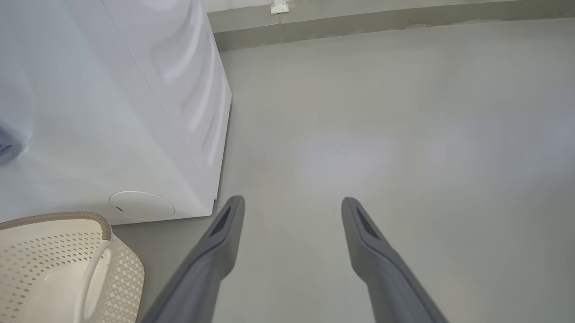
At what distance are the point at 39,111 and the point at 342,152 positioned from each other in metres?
0.501

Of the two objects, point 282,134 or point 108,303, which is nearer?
point 108,303

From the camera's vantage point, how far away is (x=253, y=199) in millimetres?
496

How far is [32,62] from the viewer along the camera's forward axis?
0.217 m

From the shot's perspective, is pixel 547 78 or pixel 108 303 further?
pixel 547 78

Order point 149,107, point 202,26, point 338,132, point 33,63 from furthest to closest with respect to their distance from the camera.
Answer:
point 338,132 > point 202,26 > point 149,107 > point 33,63

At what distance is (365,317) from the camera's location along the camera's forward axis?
1.129 feet

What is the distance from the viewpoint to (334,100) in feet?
2.216

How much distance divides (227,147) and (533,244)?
2.004 ft

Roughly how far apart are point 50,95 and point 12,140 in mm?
133

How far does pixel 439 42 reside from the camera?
817 millimetres

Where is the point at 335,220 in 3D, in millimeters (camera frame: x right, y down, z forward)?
(87, 108, 446)

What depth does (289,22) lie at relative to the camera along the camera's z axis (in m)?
0.860

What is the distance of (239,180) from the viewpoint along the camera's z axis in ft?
1.742

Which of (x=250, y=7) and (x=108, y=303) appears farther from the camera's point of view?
(x=250, y=7)

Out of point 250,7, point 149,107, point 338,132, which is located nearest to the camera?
point 149,107

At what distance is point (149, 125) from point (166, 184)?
0.119 metres

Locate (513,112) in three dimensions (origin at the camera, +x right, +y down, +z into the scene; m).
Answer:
(0.540, -0.117, 0.571)

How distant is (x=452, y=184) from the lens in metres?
0.467

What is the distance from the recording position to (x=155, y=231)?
469 millimetres

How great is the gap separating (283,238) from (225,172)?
0.681 feet

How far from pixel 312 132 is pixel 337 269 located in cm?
32.8

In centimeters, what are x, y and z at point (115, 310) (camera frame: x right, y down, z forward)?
(-23.7, 20.5, 32.0)
